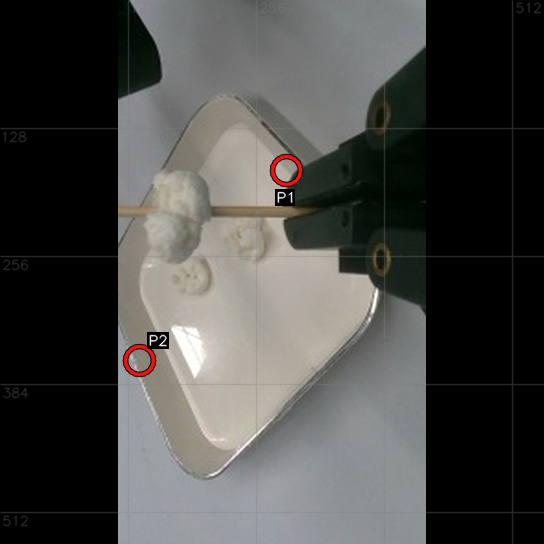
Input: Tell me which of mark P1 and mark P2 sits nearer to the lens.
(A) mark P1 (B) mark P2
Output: A
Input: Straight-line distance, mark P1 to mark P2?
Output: 5 inches.
